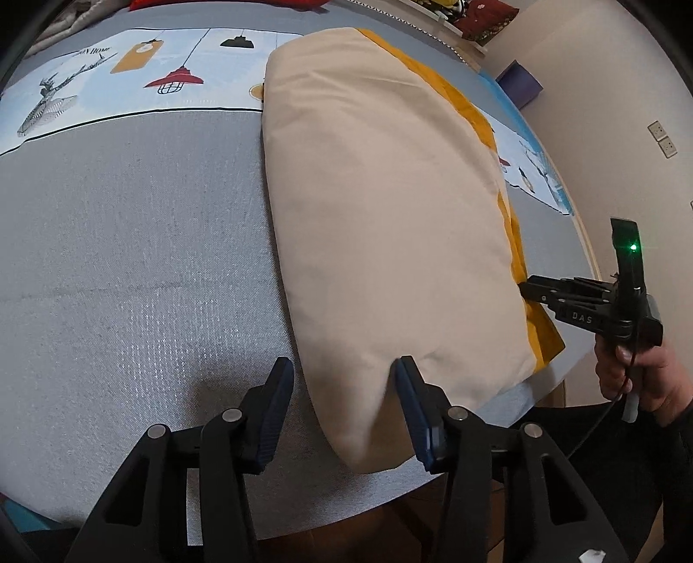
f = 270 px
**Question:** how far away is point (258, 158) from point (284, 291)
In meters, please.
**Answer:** 0.115 meters

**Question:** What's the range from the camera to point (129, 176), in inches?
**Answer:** 5.7 inches

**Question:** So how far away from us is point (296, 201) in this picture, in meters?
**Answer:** 0.157 meters

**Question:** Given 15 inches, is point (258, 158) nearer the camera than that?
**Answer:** Yes

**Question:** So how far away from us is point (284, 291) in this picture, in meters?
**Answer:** 0.178 meters

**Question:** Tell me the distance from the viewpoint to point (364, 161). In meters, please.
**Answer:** 0.164 meters

